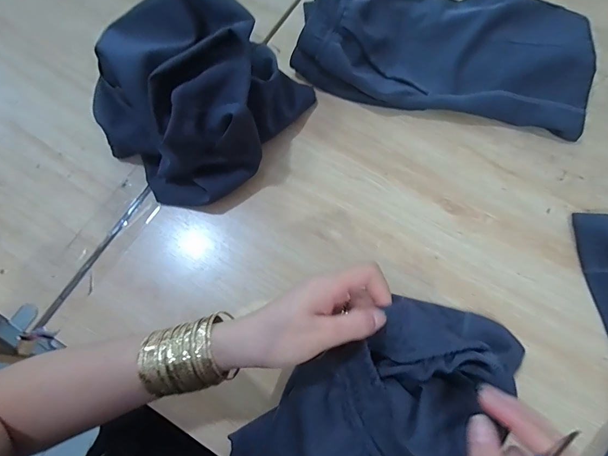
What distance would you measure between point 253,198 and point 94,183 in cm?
20.3

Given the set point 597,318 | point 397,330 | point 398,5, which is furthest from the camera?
point 398,5

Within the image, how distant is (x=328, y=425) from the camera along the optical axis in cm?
26.1

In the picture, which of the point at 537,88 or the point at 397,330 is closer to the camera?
the point at 397,330

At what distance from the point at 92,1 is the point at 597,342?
79.7 cm

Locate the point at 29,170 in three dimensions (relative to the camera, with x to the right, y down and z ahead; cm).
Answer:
(-34.5, -7.2, 45.1)

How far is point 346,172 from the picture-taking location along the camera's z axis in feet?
1.410

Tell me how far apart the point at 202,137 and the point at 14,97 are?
0.322m

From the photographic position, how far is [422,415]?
239 mm

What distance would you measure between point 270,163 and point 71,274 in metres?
0.263

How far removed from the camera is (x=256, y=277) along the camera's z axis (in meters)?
0.396

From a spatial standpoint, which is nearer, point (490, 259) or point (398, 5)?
point (490, 259)

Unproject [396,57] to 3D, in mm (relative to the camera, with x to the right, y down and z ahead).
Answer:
(120, -219, 452)

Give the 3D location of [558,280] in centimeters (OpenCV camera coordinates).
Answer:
(28.2, 5.8, 37.7)

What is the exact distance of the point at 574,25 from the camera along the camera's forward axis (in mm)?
439

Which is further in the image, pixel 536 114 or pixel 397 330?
pixel 536 114

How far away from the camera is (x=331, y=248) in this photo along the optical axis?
1.308ft

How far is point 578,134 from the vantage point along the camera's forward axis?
0.421 metres

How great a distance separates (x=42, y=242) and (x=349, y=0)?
1.541 feet

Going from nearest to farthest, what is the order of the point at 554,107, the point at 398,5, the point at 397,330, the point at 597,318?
the point at 397,330 → the point at 597,318 → the point at 554,107 → the point at 398,5

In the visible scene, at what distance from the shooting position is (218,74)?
369mm

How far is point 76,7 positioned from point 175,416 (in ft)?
1.935

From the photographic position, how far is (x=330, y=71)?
42.2cm
